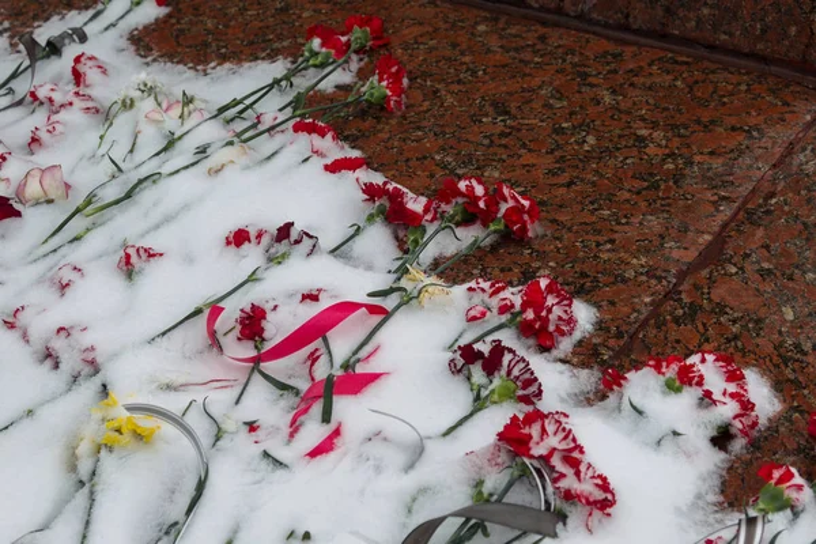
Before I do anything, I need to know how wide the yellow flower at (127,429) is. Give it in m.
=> About 0.05 meters across.
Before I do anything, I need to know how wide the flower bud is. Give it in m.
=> About 0.04 meters across.
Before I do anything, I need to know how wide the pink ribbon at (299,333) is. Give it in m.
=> About 0.02 meters across.
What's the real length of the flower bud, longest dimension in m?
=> around 0.06 meters
